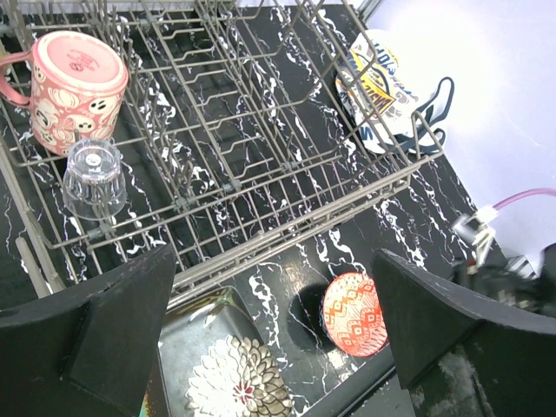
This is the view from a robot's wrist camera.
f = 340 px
Need to know: does aligning with the cup at (80, 77) require a leftward move of the jaws? Write 1 for yes and 0 for no.
Answer: 1
How far forward is the handle at (22, 100), measured from the fingertips along where the gripper points, in mm? Digits only.
Answer: 270
Exercise: find the lateral displacement from the fingertips to the orange woven-look plate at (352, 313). Give it in mm.
Answer: 107 to the right
What's the along-axis gap between the gripper tips and the orange woven-look plate, in mm? Digits only.
Answer: 124
